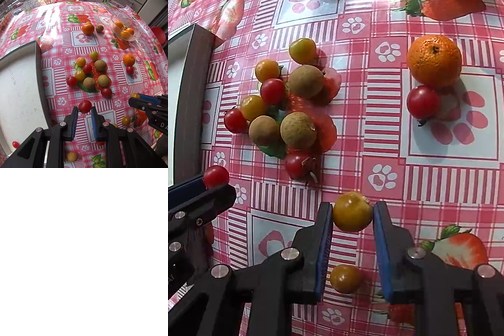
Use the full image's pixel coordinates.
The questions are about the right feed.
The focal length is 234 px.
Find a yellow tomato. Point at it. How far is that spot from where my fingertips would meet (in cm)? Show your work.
Where the fingertips would meet: at (353, 215), depth ≈ 12.9 cm
Yellow tomato: at (352, 211), depth ≈ 10.9 cm
Ahead = object depth - fingertip depth = 10.9 - 12.9 = -2.0 cm
Right of the fingertips ≈ -0.1 cm
Down from the fingertips ≈ -0.8 cm
Straight-line distance = sqrt(ahead^2 + right^2 + down^2) = sqrt((-2.0)^2 + (-0.1)^2 + (-0.8)^2) = 2.2 cm
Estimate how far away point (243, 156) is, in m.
0.191
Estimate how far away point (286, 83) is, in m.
0.184
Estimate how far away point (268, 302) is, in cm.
5.2
